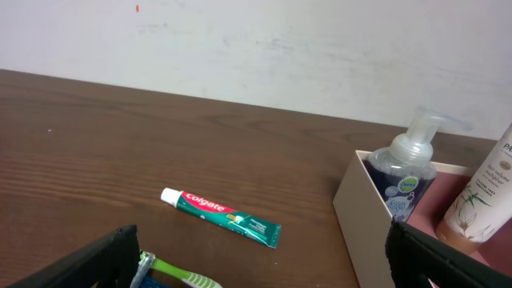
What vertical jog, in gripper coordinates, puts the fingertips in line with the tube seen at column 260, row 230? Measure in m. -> down by 0.147 meters
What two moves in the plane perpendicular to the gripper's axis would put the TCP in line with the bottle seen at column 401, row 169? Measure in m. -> right by 0.158 meters; down by 0.077 meters
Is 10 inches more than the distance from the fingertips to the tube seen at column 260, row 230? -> yes
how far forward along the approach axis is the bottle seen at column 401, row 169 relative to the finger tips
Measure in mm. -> 173 millimeters
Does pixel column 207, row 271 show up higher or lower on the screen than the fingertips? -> lower
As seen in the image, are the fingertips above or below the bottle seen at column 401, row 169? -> below
